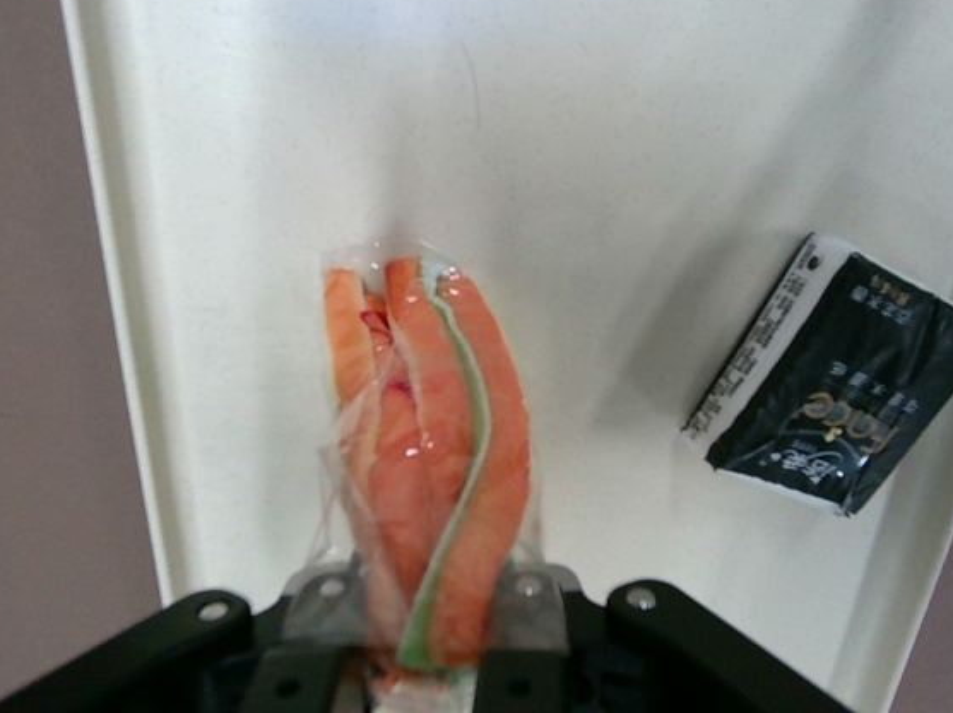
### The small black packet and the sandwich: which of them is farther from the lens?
the small black packet

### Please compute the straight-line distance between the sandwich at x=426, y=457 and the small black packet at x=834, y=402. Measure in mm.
119 millimeters

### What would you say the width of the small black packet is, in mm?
56 millimeters

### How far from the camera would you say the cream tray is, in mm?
180 millimeters

